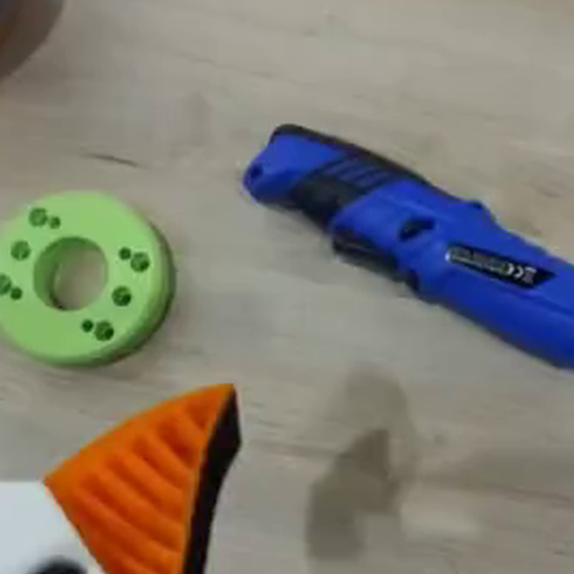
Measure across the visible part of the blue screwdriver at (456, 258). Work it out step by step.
Physical size ≈ 5.1 cm
Edge pixels: (432, 304), (483, 207)
Apparent size = sqrt((483 - 432)^2 + (304 - 207)^2) = 110 px
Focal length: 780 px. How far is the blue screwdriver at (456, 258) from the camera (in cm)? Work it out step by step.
Distance from the camera = focal length * physical size / apparent size = 780 * 5.1 / 110 = 36.2 cm
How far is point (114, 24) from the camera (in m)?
0.40
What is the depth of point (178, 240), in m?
0.40
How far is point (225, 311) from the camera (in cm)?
40.2
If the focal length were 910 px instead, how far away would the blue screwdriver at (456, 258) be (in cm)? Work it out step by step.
Distance from the camera = focal length * physical size / apparent size = 910 * 5.1 / 110 = 42.2 cm
